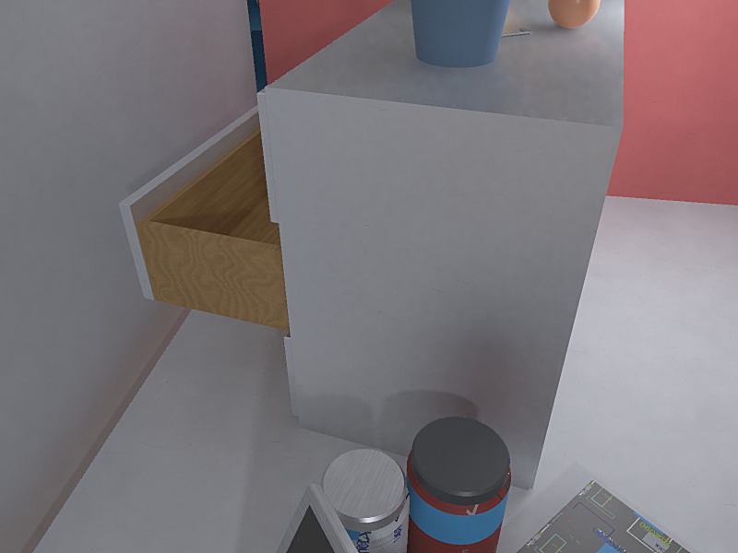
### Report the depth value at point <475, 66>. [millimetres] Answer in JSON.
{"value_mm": 468}

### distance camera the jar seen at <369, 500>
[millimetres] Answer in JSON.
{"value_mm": 424}

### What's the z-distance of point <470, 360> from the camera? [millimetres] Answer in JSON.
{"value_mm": 508}

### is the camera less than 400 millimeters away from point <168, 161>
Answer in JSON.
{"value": false}

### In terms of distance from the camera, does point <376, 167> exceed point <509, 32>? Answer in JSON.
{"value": false}

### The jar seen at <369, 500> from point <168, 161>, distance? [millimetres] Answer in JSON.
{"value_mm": 534}

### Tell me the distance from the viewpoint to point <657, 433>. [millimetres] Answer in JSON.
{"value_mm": 629}

